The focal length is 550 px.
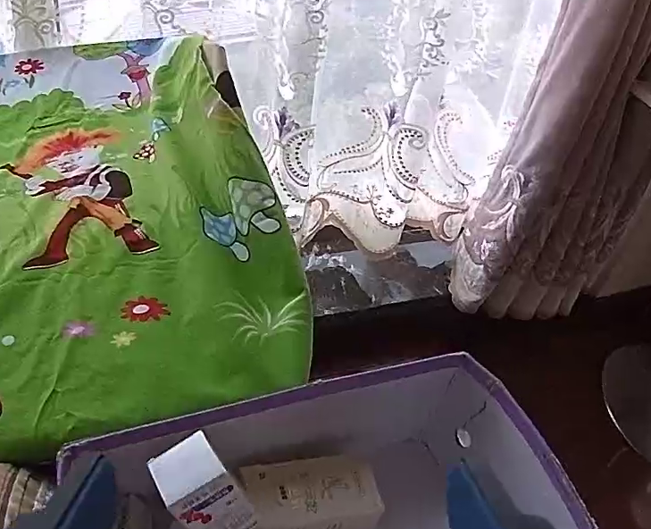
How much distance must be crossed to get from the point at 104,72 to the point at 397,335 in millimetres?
847

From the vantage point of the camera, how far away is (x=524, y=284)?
1.191 meters

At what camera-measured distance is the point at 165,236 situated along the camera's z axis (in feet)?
1.549

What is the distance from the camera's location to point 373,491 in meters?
0.373

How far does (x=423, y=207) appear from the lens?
1.242m

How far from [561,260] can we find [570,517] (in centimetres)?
93.2

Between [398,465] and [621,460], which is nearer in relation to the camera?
[398,465]

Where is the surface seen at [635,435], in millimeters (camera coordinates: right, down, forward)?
(755, 391, 1126)

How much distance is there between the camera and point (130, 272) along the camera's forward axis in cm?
43.2

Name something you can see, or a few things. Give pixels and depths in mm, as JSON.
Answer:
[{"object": "beige carton", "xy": [320, 499], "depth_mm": 361}, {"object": "purple box", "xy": [534, 463], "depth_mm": 354}]

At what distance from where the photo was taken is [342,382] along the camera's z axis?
368mm

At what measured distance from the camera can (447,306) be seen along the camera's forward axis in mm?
1300

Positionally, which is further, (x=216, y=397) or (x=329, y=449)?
(x=329, y=449)

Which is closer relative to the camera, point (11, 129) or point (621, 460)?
point (11, 129)

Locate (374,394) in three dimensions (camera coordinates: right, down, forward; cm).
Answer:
(3.6, 9.3, 38.9)

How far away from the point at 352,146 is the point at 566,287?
0.604 metres

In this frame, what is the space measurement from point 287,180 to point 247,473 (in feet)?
2.474

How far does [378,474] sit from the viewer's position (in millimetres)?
434
